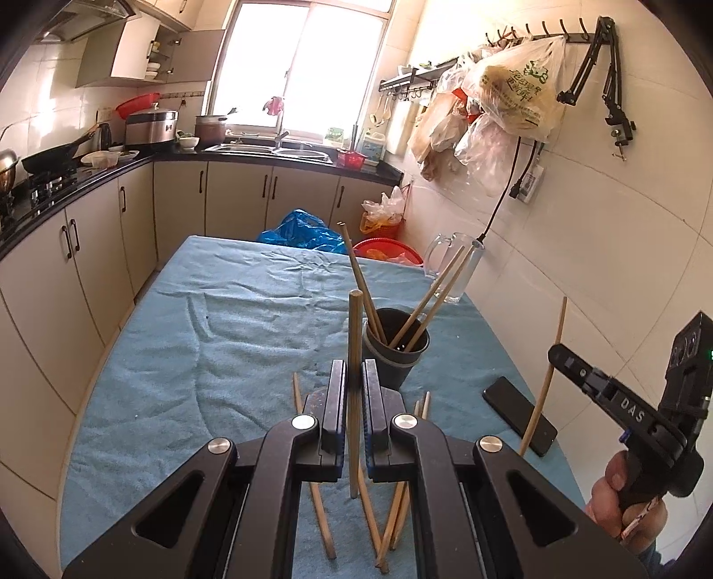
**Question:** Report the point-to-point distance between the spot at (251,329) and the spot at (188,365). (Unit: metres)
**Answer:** 0.12

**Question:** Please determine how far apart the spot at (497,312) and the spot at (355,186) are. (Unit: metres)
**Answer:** 1.06

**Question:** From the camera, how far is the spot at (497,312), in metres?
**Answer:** 0.72

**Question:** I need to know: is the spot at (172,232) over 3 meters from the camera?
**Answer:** no

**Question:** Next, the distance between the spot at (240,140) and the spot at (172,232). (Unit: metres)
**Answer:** 0.80

